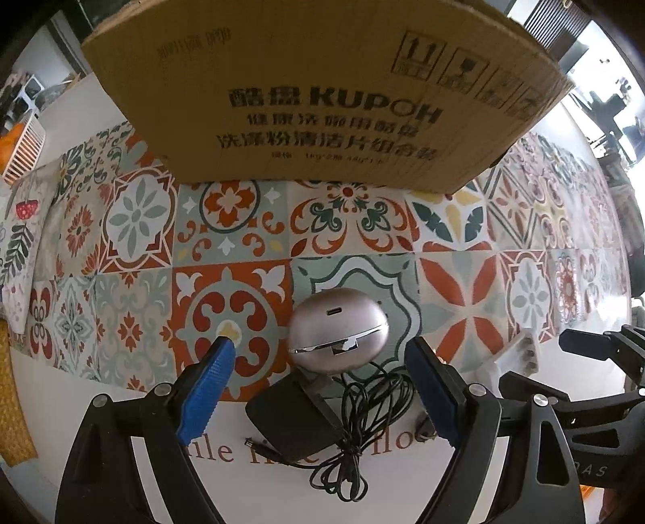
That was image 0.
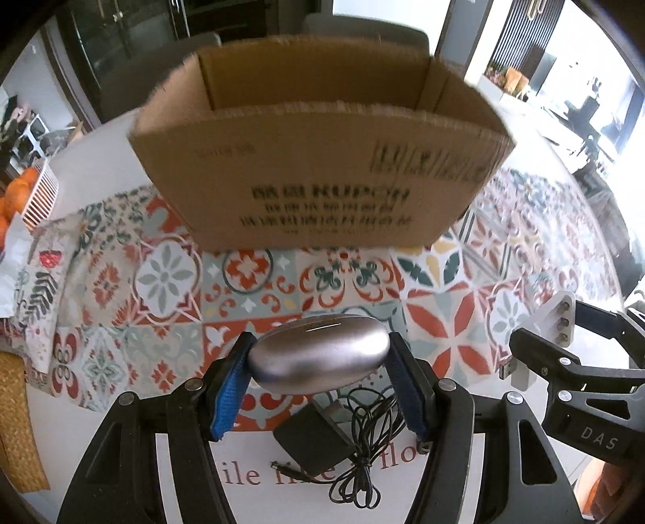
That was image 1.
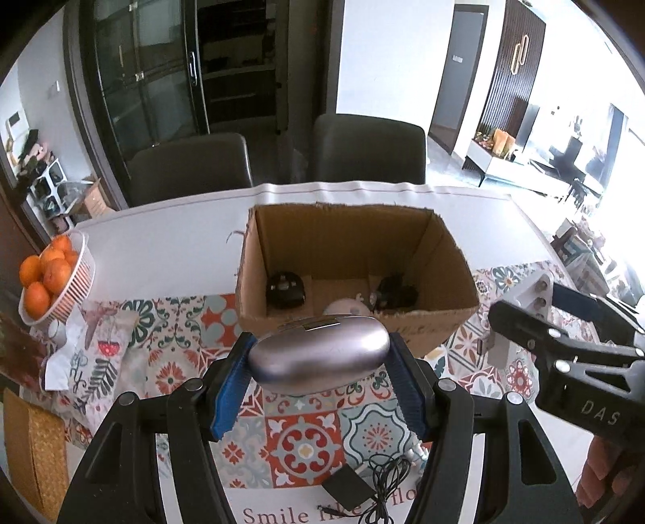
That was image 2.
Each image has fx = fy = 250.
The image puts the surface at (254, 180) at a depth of 176 cm.
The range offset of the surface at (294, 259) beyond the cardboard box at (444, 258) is 7 cm.
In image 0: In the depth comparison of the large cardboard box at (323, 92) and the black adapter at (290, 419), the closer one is the large cardboard box.
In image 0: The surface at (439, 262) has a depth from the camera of 18 cm.
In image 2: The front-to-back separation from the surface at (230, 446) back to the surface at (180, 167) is 28 cm.
